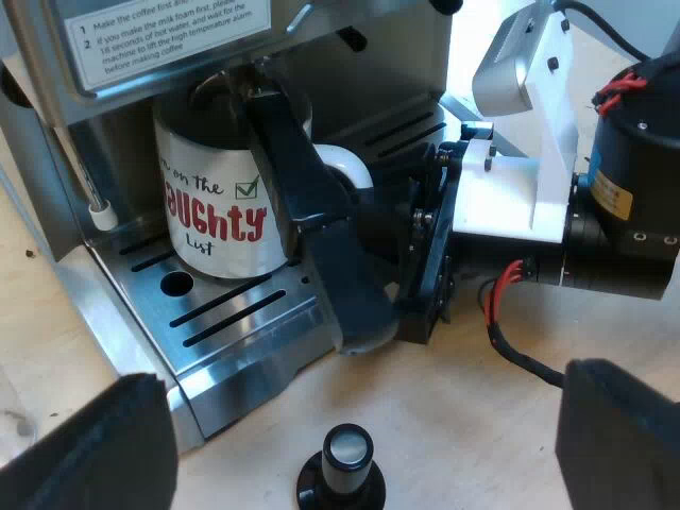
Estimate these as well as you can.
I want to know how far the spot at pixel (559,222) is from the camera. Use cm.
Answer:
31.6
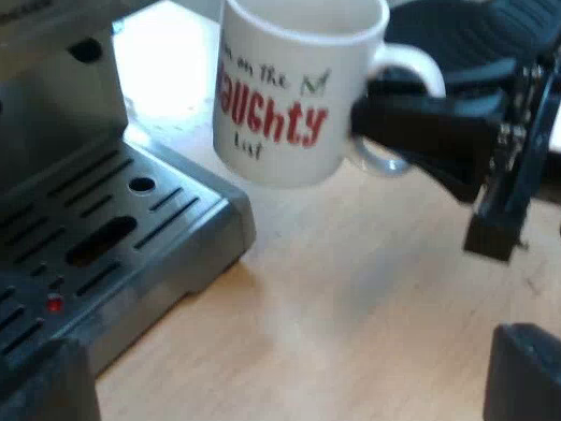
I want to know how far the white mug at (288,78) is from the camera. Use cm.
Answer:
30.3
